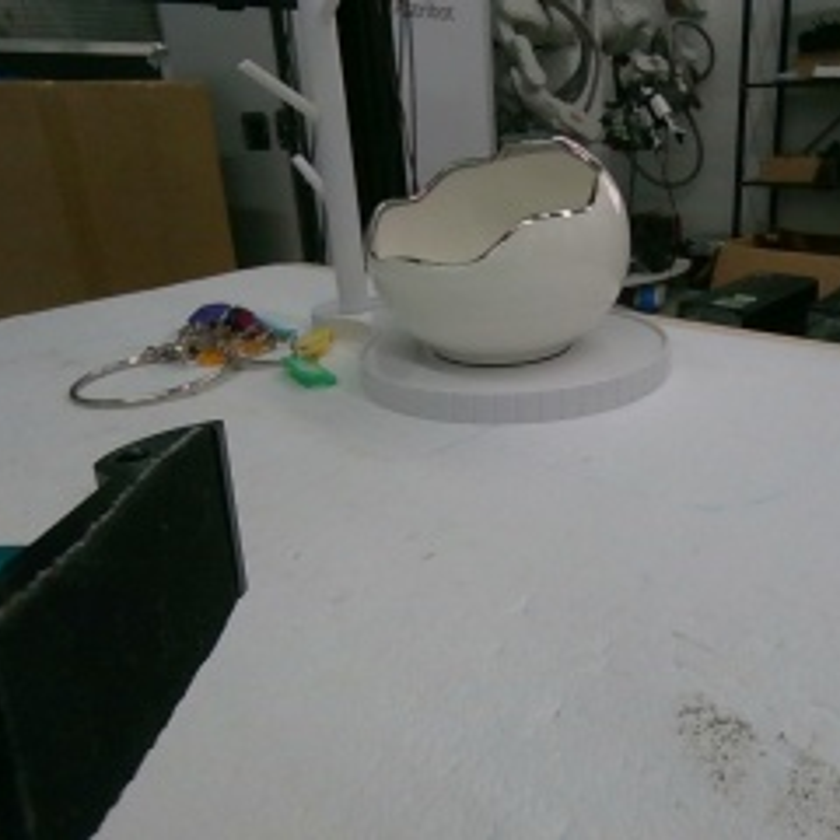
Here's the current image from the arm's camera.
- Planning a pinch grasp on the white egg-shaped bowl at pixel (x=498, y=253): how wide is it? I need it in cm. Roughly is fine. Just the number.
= 12
